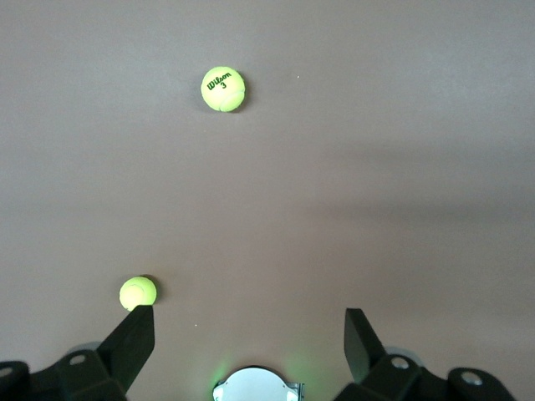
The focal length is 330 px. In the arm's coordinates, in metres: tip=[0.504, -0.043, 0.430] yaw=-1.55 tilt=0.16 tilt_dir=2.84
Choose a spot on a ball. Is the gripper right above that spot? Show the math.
Ball: at (223, 85)
Going straight down, the gripper lands at: (276, 179)
Gap right in the picture ≈ -0.076 m
Gap up in the picture ≈ 0.158 m
Picture right, in the arm's axes = (cos(yaw), sin(yaw)) = (cos(-1.55), sin(-1.55)) = (0.021, -1.000)
Picture up, in the arm's axes = (-sin(yaw), cos(yaw)) = (1.000, 0.021)
Move = gap right × picture right + gap up × picture up = -0.076 × (0.021, -1.000) + 0.158 × (1.000, 0.021) = (0.156, 0.079) m
New position = tip + move = (0.504, -0.043) + (0.156, 0.079) = (0.660, 0.036) m
Distance to move = √(0.156² + 0.079²) = 0.175 m
Lined up (within 0.02 m)? 0.175 ≥ 0.02, so no
